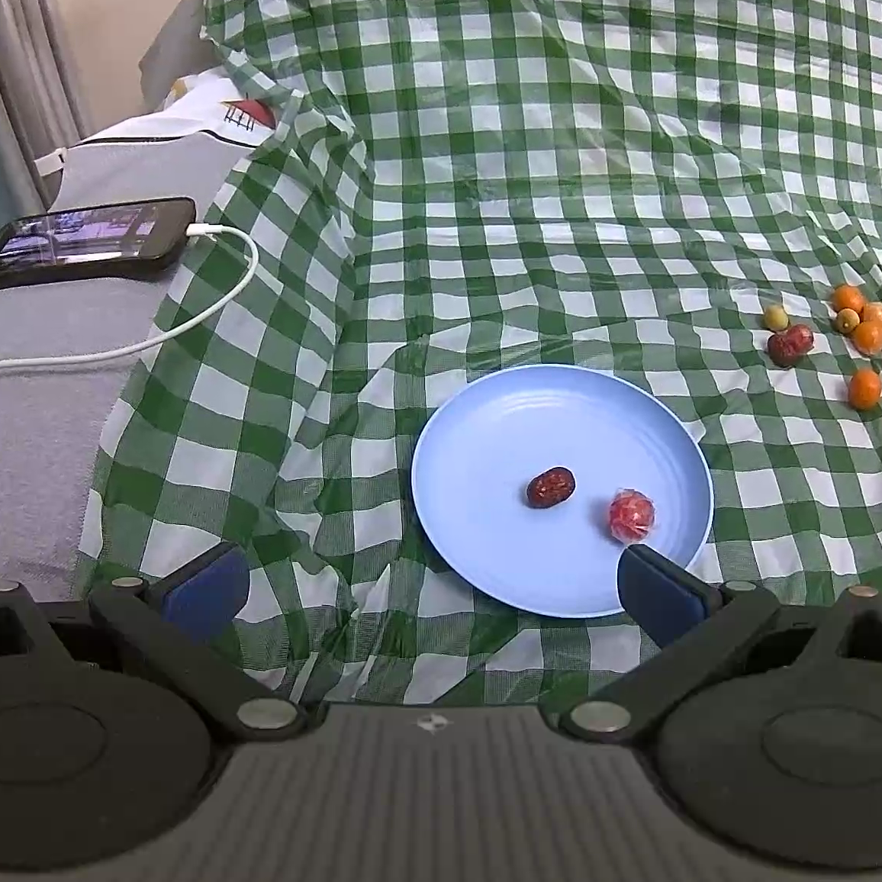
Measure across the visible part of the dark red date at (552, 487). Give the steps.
Real size ≈ 3.5 cm
Endpoints: (526, 501), (573, 476)
Size in pixels = sqrt((573 - 526)^2 + (501 - 476)^2) = 53 px
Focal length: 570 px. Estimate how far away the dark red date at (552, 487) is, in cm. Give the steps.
Depth = focal length * real size / size in pixels = 570 * 3.5 / 53 = 37.6 cm
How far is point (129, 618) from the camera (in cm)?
7.7
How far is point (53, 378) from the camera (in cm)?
24.4
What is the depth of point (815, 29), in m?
0.508
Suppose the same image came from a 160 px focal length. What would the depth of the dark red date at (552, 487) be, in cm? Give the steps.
Depth = focal length * real size / size in pixels = 160 * 3.5 / 53 = 10.6 cm
